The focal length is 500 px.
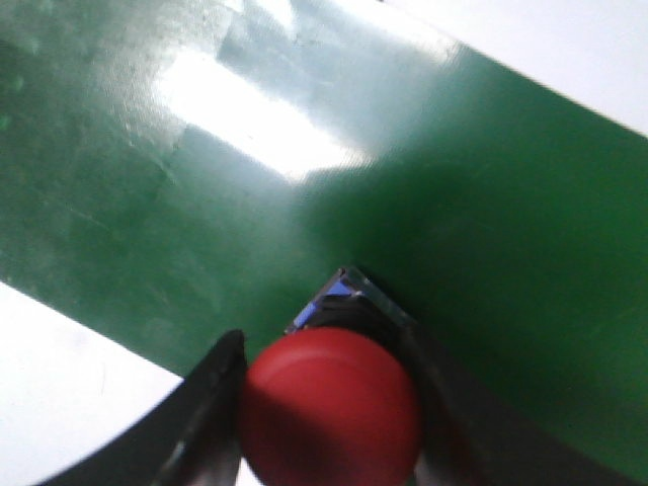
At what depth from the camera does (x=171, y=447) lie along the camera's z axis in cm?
7.0

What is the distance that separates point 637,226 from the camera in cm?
16.8

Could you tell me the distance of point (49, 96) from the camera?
17.9cm

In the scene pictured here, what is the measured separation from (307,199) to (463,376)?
9.8 cm

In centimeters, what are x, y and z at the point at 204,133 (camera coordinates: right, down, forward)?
(-4.1, -3.4, 17.6)

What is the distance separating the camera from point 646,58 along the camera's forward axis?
0.591 feet

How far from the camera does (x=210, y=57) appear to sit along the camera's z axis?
173 millimetres

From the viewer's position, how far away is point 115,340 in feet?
0.61

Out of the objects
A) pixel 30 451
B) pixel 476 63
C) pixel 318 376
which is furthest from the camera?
pixel 30 451

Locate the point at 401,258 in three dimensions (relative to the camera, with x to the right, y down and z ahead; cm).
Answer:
(2.8, 1.0, 17.5)

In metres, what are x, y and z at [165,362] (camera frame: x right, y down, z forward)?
(-0.058, 0.049, 0.186)

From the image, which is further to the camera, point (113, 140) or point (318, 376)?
point (113, 140)

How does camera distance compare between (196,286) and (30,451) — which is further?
(30,451)

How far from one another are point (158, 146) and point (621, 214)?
160mm

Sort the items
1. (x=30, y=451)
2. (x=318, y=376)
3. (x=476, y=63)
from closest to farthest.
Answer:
(x=318, y=376) → (x=476, y=63) → (x=30, y=451)

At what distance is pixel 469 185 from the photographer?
0.17m

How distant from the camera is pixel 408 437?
88mm

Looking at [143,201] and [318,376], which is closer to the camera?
[318,376]

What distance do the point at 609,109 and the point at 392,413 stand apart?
15.3 cm

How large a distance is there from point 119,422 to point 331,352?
0.22 meters

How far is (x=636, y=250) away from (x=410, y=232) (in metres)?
0.07

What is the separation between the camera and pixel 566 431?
17.7 centimetres

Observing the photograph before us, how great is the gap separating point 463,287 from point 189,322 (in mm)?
99
